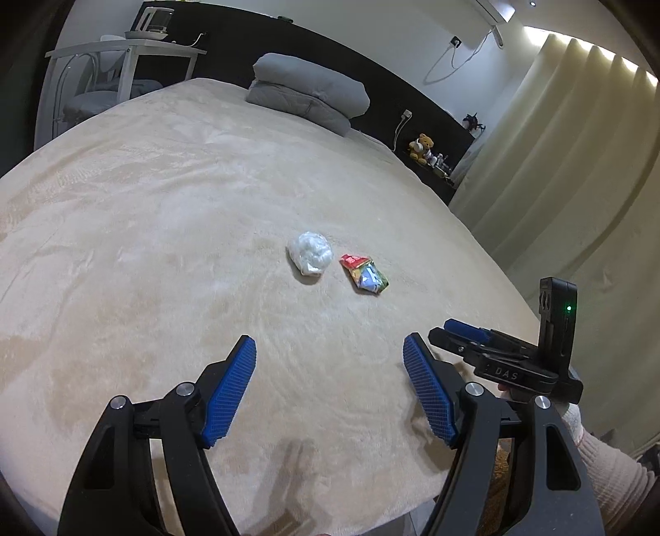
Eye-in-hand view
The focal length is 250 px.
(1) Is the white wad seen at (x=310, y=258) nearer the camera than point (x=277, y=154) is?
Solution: yes
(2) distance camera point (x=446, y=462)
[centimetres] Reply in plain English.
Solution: The estimated depth of point (x=446, y=462) from the camera is 21.4 centimetres.
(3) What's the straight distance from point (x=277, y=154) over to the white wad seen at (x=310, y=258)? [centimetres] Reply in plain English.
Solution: The segment joining point (x=277, y=154) and the white wad seen at (x=310, y=258) has a length of 39.4 centimetres.
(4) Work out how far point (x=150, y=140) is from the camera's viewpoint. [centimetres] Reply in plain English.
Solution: The camera sees point (x=150, y=140) at a depth of 35.0 centimetres.
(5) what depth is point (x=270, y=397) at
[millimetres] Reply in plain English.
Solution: Point (x=270, y=397) lies at roughly 181 millimetres from the camera.
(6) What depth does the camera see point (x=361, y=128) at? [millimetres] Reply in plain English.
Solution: From the viewpoint of this photo, point (x=361, y=128) is 1729 millimetres away.
